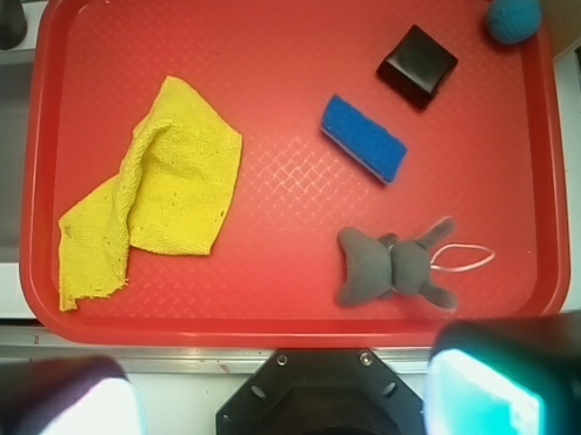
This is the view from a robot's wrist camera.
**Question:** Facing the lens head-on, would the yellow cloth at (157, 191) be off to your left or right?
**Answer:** right

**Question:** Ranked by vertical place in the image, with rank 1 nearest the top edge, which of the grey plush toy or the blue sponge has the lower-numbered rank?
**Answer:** the blue sponge

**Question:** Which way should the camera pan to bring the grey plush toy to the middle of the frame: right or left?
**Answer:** right

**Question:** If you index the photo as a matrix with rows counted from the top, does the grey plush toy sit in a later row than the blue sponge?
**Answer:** yes

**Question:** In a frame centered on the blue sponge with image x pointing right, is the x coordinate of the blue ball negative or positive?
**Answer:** positive

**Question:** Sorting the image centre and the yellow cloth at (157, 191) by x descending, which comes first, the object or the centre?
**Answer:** the centre

